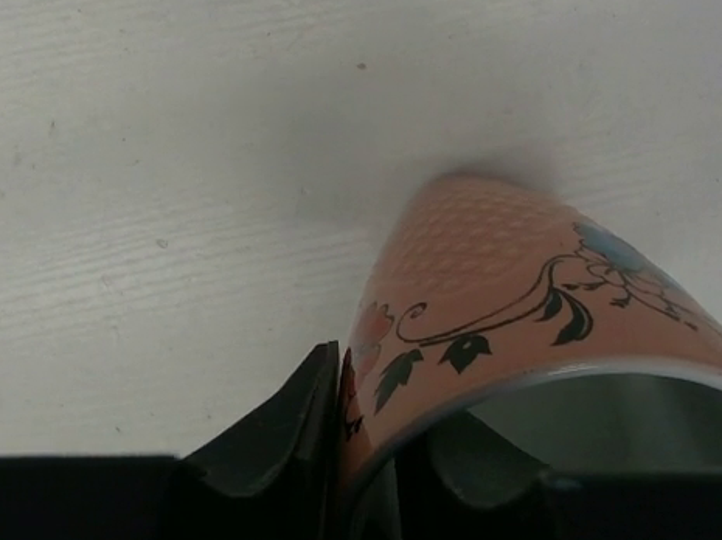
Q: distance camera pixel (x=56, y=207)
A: 19.1 cm, roughly.
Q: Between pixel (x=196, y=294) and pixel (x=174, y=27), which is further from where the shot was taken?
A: The farther one is pixel (x=196, y=294).
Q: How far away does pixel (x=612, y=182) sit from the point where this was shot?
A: Pixel (x=612, y=182) sits about 18.8 cm away.
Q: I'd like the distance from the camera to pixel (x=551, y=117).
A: Maybe 17.8 cm.
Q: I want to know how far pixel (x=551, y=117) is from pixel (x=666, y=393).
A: Straight line: 8.6 cm.
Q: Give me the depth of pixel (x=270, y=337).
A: That's 21.4 cm.
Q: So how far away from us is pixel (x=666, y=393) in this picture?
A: Depth: 13.3 cm.
